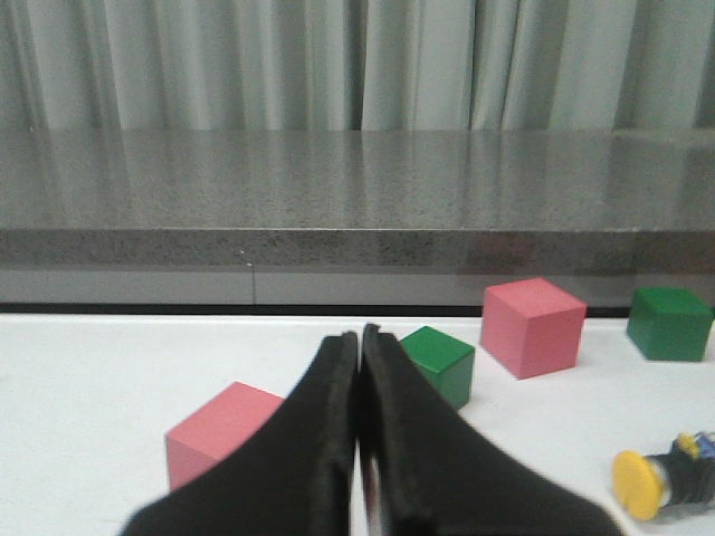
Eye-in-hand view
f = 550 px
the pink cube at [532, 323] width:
81 mm.
